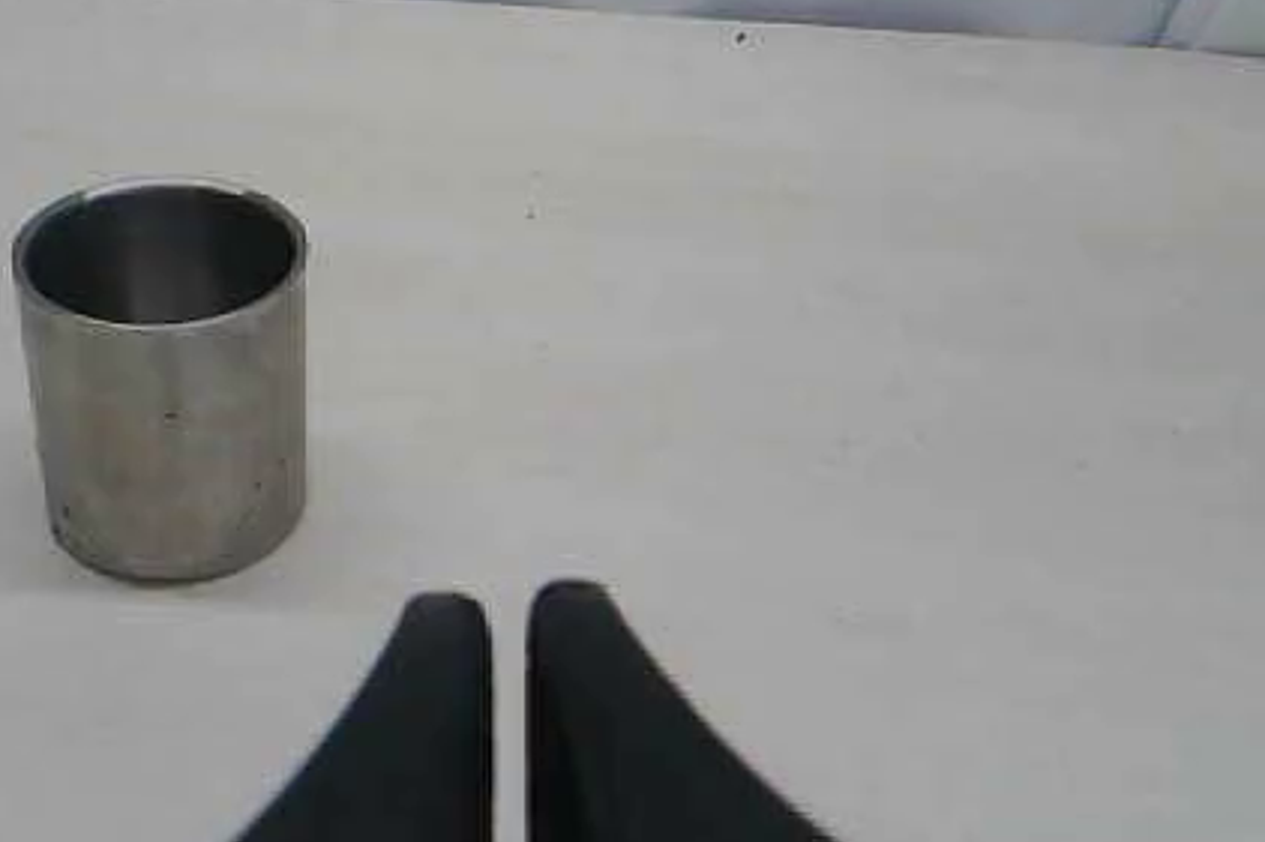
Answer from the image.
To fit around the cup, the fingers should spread 6.5 cm.
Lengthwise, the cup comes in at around 10.3 cm.
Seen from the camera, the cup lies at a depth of 33.2 cm.
